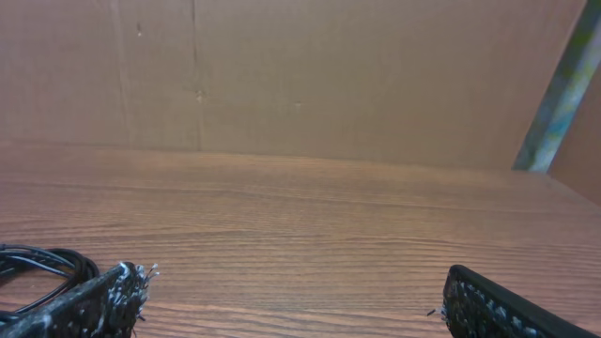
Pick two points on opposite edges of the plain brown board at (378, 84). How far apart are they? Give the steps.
Real size ≈ 66.3 cm
Edge pixels: (202, 84), (547, 84)
Apparent size = 547 − 202 = 345 px
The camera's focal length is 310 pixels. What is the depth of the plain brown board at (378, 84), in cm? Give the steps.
Distance = focal length × real size ÷ apparent size = 310 × 66.3 ÷ 345 = 59.6 cm
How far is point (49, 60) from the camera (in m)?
0.558
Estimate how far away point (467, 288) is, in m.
0.084
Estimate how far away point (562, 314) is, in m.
0.318
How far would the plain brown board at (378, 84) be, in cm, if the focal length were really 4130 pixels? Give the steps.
Distance = focal length × real size ÷ apparent size = 4130 × 66.3 ÷ 345 = 793.7 cm
